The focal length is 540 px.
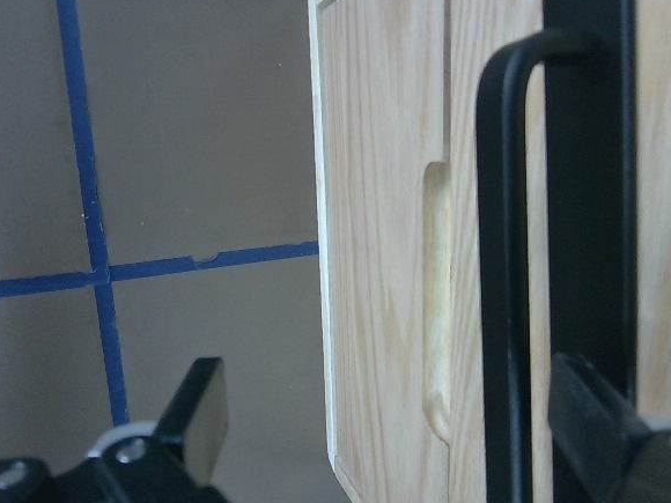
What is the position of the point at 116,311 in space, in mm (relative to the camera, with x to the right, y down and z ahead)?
(-134, 37, 335)

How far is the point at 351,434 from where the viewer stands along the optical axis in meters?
0.357

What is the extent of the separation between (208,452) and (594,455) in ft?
0.287

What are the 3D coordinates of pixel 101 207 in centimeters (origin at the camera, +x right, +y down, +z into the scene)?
(-13.8, -2.6, 32.1)

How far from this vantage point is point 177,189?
1.095 ft

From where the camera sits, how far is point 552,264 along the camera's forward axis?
16.7 cm

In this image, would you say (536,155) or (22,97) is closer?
(536,155)

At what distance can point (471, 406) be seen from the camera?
0.221 meters

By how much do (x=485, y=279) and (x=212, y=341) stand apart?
0.809ft

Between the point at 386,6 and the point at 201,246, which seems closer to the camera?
the point at 386,6

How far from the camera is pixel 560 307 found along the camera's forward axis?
0.546 ft

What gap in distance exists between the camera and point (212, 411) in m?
0.132

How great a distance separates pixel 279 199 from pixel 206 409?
0.790 feet

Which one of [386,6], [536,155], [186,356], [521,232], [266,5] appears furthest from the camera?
[186,356]

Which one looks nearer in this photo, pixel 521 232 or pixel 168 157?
pixel 521 232

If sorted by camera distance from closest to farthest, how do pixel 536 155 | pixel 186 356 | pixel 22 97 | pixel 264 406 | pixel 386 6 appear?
pixel 536 155
pixel 386 6
pixel 22 97
pixel 186 356
pixel 264 406

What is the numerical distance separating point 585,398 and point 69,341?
0.985 feet

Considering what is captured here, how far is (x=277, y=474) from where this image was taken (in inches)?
15.45

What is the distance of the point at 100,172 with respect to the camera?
0.318 m

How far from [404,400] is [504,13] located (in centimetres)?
18.6

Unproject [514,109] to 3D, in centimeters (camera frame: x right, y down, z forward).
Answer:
(4.5, -3.6, 13.4)

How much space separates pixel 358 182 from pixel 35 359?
8.55 inches

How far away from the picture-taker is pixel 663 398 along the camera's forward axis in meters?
0.140
